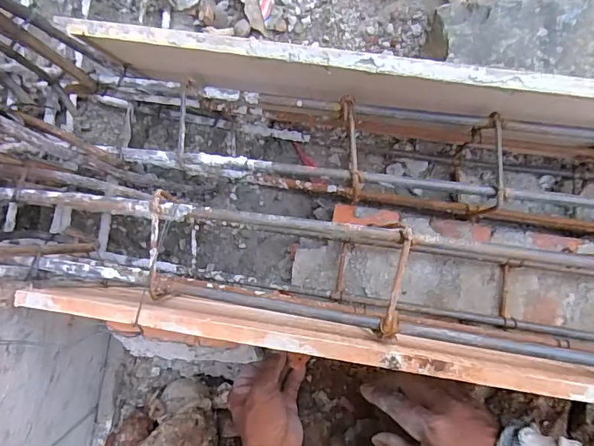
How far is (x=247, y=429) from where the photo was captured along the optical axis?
0.449m

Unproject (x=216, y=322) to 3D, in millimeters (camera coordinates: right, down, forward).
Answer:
(-62, 75, 340)

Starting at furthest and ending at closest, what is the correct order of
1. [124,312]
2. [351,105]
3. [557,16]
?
[557,16]
[351,105]
[124,312]

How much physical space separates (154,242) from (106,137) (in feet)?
1.175

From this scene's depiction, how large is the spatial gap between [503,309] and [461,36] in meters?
0.310

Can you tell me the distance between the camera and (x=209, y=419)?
52.8 cm

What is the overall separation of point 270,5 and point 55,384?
0.552m

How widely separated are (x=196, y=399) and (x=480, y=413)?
33.0cm

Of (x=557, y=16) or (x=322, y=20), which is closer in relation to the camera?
(x=557, y=16)

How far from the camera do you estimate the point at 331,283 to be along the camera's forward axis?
55.0 cm

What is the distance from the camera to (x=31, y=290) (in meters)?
0.354

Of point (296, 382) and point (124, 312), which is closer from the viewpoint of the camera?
point (124, 312)

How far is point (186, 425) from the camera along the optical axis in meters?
0.505

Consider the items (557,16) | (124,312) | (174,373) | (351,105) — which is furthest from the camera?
(174,373)

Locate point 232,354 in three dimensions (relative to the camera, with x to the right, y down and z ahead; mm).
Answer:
(-73, 148, 504)

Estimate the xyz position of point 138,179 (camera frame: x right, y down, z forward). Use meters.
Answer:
(-0.180, -0.049, 0.509)

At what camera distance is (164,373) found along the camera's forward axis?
0.607 meters

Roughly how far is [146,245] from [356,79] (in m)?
0.357

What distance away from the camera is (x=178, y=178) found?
2.032ft

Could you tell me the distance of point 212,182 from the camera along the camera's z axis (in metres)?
0.617

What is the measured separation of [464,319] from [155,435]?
0.377 m

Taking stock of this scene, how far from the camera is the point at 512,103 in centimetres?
42.2

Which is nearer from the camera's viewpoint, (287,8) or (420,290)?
(420,290)
